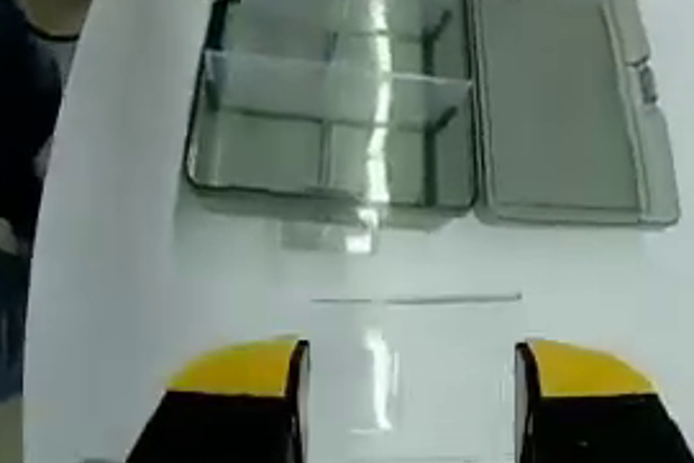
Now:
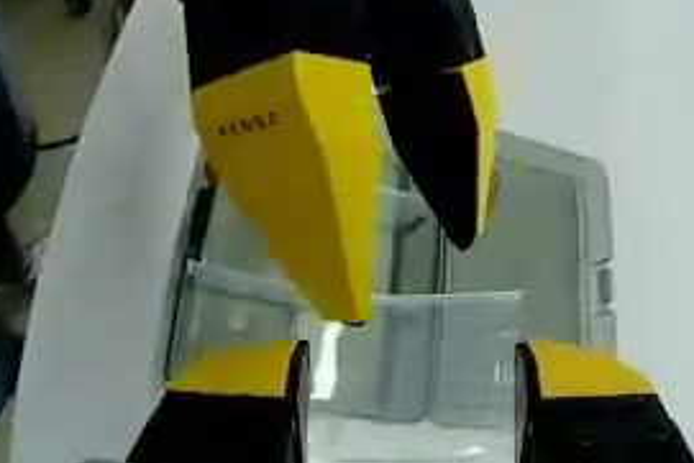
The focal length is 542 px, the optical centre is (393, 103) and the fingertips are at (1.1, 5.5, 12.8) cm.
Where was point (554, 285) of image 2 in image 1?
[593, 88]
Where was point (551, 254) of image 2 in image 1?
[587, 57]
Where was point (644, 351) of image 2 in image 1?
out of view
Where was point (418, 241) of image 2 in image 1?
[450, 37]
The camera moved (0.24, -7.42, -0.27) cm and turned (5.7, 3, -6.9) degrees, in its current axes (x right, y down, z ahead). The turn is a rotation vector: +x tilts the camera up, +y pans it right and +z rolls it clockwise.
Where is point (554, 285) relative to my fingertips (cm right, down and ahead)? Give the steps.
Same point in image 1: (593, 88)
Lens distortion: too large to triangulate
Depth ~ 30.1 cm
Right of the camera ~ 9.6 cm
Down from the camera ~ 10.9 cm
Offset = (right, down, depth) - fingertips = (9.6, 10.9, 30.1) - (1.1, 5.5, 12.8) = (8.5, 5.4, 17.3) cm
Between the fingers? no
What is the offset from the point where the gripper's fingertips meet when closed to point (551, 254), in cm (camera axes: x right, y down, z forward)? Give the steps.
Same point in image 1: (587, 57)
Lens distortion: too large to triangulate
Depth ~ 30.8 cm
Right of the camera ~ 9.6 cm
Down from the camera ~ 9.1 cm
Offset = (right, down, depth) - fingertips = (9.6, 9.1, 30.8) - (1.1, 5.5, 12.8) = (8.5, 3.6, 18.0) cm
Between the fingers? no
